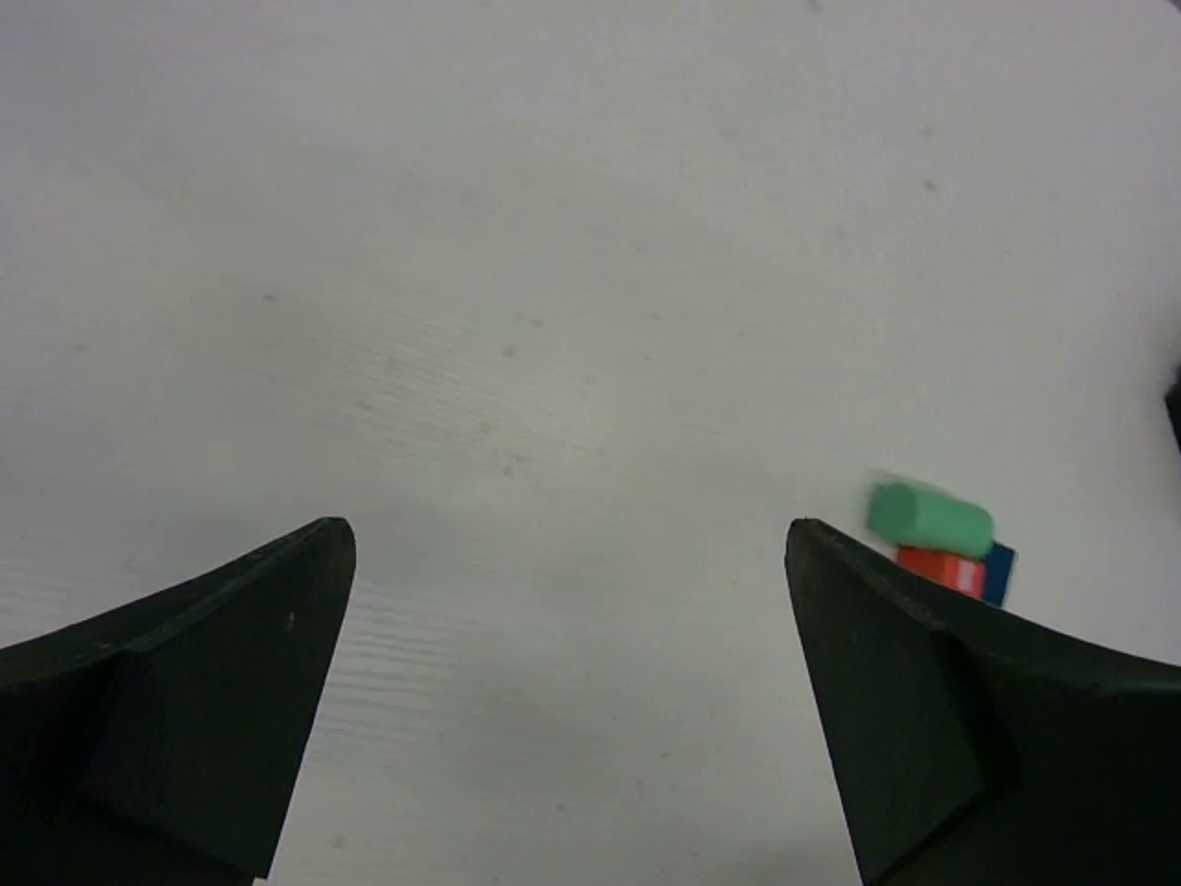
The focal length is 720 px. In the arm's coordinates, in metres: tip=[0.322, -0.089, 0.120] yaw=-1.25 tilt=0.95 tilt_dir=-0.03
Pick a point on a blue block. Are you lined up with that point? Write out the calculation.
Blue block: at (999, 573)
Spot straight below the gripper: (424, 524)
Gap right in the picture ≈ 0.312 m
Gap up in the picture ≈ -0.036 m
Picture right, in the arm's axes = (cos(yaw), sin(yaw)) = (cos(-1.25), sin(-1.25)) = (0.315, -0.949)
Picture up, in the arm's axes = (-sin(yaw), cos(yaw)) = (0.949, 0.315)
Move = gap right · picture right + gap up · picture up = 0.312 · (0.315, -0.949) + (-0.036) · (0.949, 0.315) = (0.064, -0.307) m
Target = tip + move = (0.322, -0.089) + (0.064, -0.307) = (0.386, -0.396) m
Distance to move = √(0.064² + (-0.307)²) = 0.314 m
Lined up (within 0.02 m)? 0.314 ≥ 0.02, so no
